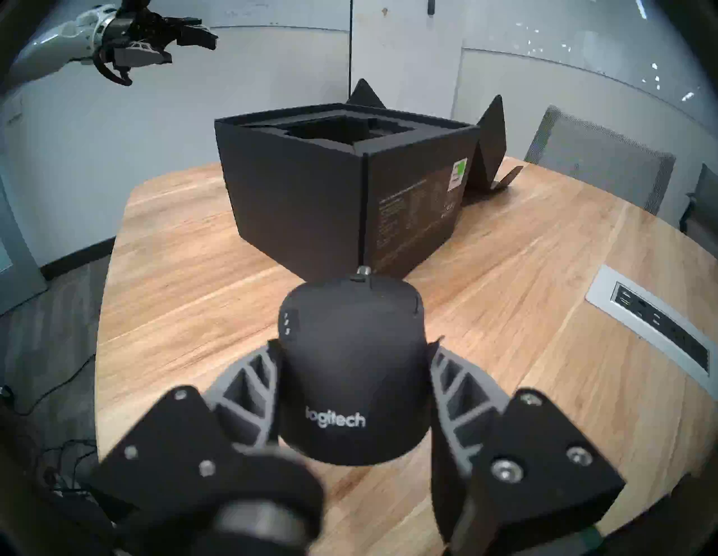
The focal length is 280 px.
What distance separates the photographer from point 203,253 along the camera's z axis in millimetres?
344

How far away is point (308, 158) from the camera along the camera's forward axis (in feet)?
0.677

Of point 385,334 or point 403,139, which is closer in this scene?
point 385,334

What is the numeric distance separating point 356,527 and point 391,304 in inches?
5.59

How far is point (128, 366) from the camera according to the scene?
8.18 inches

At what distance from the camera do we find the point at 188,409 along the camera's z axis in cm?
6.4

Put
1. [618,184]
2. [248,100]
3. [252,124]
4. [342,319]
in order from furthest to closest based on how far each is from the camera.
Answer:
[248,100] > [618,184] > [252,124] > [342,319]

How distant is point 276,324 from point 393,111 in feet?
1.039

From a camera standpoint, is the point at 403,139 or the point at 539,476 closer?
the point at 539,476

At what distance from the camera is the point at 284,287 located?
296 millimetres

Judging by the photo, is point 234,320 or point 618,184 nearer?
point 234,320

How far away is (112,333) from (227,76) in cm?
188.0

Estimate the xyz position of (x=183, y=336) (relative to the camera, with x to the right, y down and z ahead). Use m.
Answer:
(-0.160, 0.062, 0.238)

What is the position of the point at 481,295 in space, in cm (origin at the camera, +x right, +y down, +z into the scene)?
(14.1, 2.9, 29.7)

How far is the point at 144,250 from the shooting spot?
346 millimetres

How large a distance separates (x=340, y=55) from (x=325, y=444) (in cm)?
244.0

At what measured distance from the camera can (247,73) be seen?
1572 millimetres

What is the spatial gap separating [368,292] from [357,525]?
0.474 ft

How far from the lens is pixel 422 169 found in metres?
0.234

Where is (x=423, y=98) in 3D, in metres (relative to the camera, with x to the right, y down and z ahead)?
(0.576, -1.461, 2.186)

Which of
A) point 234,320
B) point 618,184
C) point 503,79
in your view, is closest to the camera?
point 234,320

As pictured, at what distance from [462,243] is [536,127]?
8.121 ft

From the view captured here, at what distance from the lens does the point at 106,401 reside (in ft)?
0.588
